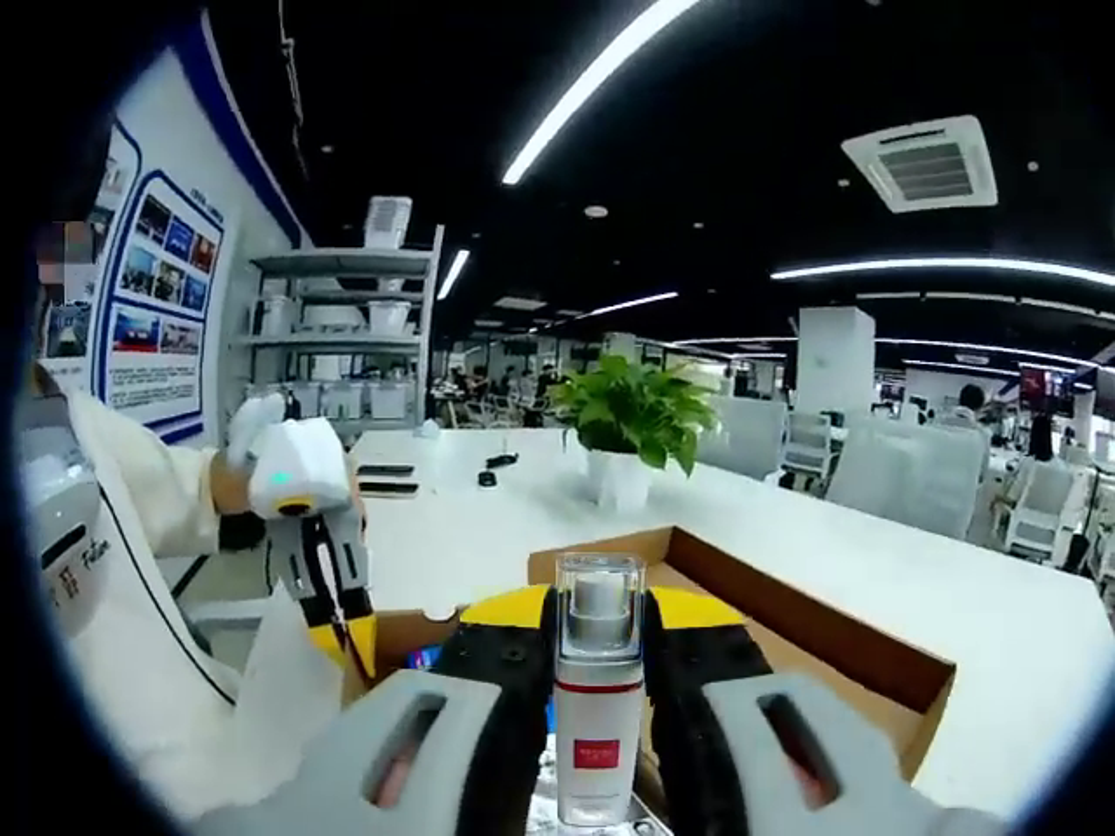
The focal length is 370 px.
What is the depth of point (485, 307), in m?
5.559
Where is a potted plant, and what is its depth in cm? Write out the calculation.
Location: (636, 417)
Opposite edges: (586, 447), (707, 393)
Apparent size = √((707 − 586)² + (447 − 393)²) = 133 px
Physical size ≈ 28.1 cm
Depth = focal length × physical size / apparent size = 370 × 28.1 / 133 = 78.2 cm
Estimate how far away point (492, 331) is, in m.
5.441
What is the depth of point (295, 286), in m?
2.502
